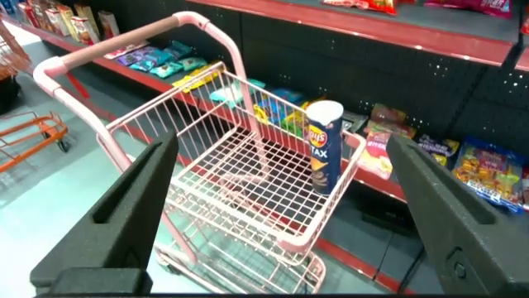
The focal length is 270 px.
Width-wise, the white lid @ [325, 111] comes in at 6.7 centimeters.
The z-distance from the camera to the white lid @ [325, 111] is 51.0 centimeters.
